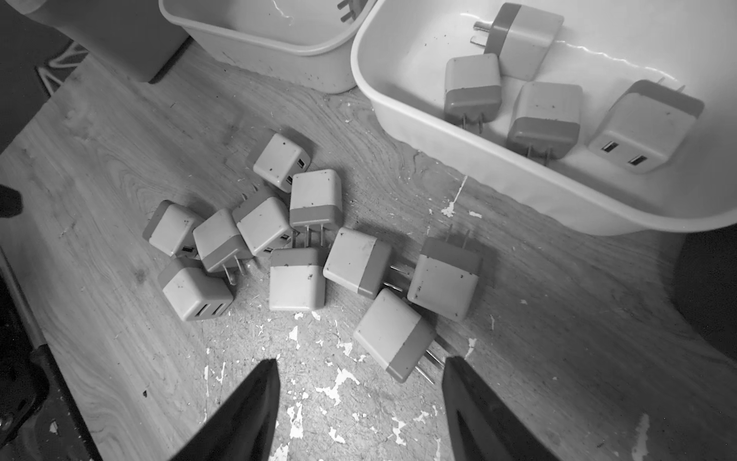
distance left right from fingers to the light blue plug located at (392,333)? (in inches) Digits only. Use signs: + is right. 0.8
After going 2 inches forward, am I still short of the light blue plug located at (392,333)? yes
